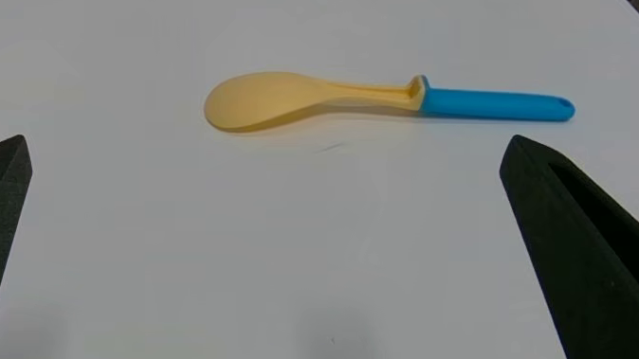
Point (472, 12) farther than point (442, 244) by? Answer: Around 14.3cm
which is deeper point (94, 100) or point (276, 264) Answer: Point (94, 100)
Which is further into the scene, point (486, 273) or point (138, 0)? Answer: Point (138, 0)
Along the viewing direction, how far away is point (269, 266)? Answer: Around 24.6cm
